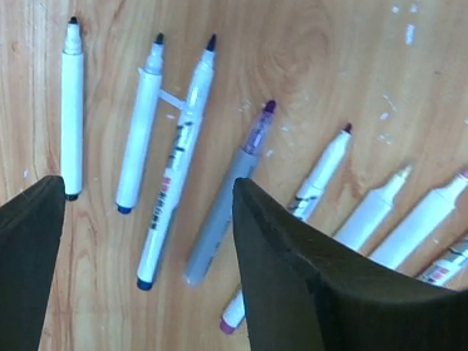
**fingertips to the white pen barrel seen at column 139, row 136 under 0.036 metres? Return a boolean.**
false

